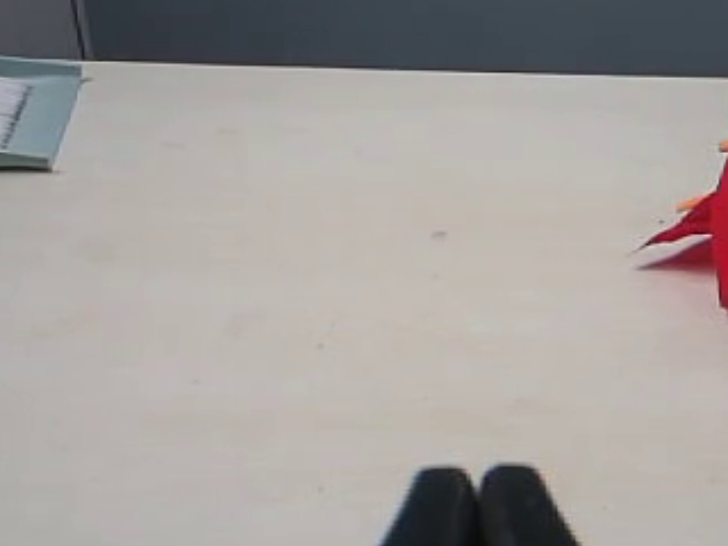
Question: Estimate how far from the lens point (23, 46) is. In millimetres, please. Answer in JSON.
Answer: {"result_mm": 1000}

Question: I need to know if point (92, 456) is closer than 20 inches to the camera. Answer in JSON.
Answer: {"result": true}

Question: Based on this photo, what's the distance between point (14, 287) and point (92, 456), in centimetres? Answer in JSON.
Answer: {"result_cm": 12.0}

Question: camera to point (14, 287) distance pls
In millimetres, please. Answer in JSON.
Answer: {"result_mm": 484}

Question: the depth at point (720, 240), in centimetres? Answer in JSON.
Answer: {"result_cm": 43.9}

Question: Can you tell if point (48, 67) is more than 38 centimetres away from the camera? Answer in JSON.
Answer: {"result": true}

